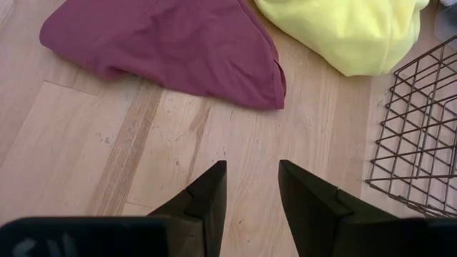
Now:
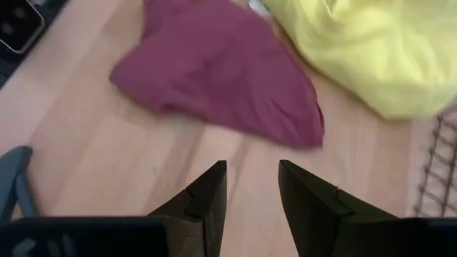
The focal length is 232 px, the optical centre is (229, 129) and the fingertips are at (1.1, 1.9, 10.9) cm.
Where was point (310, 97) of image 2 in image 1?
[270, 56]
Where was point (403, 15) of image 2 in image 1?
out of view
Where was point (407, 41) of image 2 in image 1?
out of view
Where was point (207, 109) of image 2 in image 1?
[160, 73]
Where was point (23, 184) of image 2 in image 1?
out of view
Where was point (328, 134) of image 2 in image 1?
[290, 92]
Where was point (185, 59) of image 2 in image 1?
[127, 15]
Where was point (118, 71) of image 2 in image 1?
[47, 29]
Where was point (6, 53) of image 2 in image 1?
out of view
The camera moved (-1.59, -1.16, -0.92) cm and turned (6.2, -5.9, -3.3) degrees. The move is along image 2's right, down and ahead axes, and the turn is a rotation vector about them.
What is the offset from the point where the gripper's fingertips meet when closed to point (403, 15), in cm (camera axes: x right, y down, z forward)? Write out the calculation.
Match in image 1: out of view, so can't triangulate
Depth by eye ≈ 23.2 cm
Right of the camera ≈ 17.6 cm
Down from the camera ≈ -11.6 cm
Offset = (right, down, depth) - fingertips = (17.6, -11.6, 23.2) - (1.1, 1.9, 10.9) = (16.5, -13.5, 12.3) cm
Between the fingers? no
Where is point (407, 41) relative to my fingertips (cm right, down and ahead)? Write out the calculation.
Match in image 1: out of view, so can't triangulate
Depth by eye ≈ 23.5 cm
Right of the camera ≈ 18.2 cm
Down from the camera ≈ -9.0 cm
Offset = (right, down, depth) - fingertips = (18.2, -9.0, 23.5) - (1.1, 1.9, 10.9) = (17.1, -10.9, 12.6) cm
Between the fingers? no
